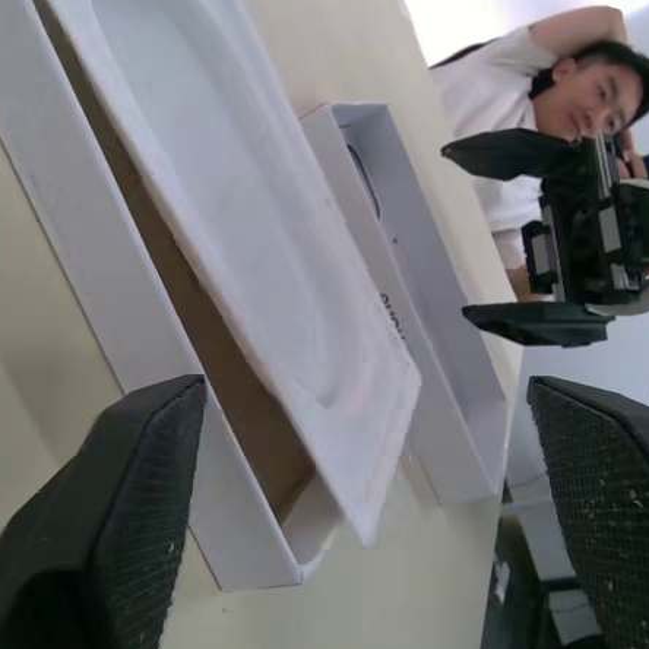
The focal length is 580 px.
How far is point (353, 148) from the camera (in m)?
0.338
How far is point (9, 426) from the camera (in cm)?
10.3
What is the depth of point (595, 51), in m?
1.002
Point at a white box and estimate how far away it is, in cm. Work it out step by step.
Location: (456, 437)
Edges: (351, 104), (483, 498)
Size in the image = sqrt((483 - 351)^2 + (498 - 104)^2) = 416 px
Actual size ≈ 22.2 cm
Depth = focal length * actual size / size in the image = 580 * 22.2 / 416 = 31.0 cm
